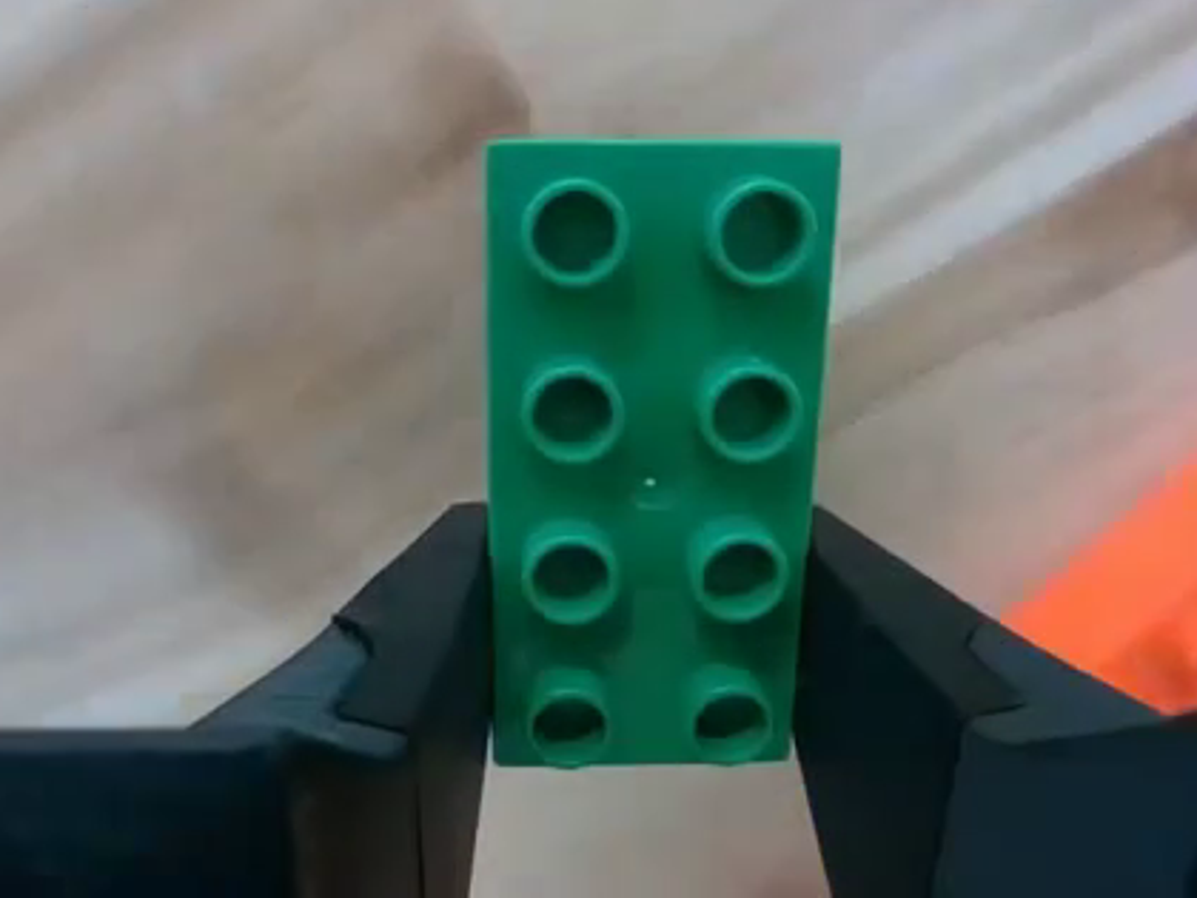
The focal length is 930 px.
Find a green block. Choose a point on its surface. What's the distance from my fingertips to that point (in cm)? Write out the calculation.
Where the fingertips would meet: pixel (636, 554), depth ≈ 11.0 cm
Green block: pixel (662, 240), depth ≈ 8.1 cm
Ahead = object depth - fingertip depth = 8.1 - 11.0 = -2.9 cm
Right of the fingertips ≈ 0.0 cm
Down from the fingertips ≈ -3.2 cm
Total distance = √(ahead² + right² + down²) = √((-2.9)² + 0.0² + (-3.2)²) = 4.3 cm
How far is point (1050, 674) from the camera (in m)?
0.07
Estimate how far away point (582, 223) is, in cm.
8.2
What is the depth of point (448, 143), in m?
0.13
